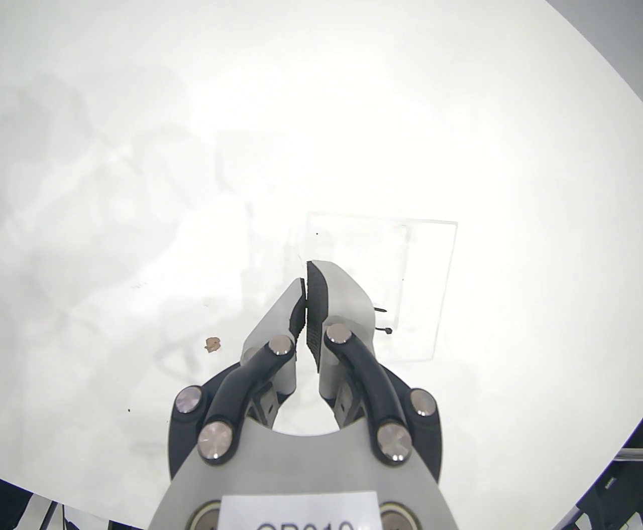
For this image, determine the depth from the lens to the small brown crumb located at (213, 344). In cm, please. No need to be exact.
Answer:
roughly 19 centimetres
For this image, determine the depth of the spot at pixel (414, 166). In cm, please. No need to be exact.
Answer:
roughly 18 centimetres
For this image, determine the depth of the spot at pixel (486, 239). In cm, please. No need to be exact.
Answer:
roughly 20 centimetres
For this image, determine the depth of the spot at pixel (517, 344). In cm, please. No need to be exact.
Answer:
roughly 22 centimetres
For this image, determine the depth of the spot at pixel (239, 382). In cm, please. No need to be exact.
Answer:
roughly 7 centimetres
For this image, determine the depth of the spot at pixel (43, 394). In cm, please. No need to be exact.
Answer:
roughly 19 centimetres
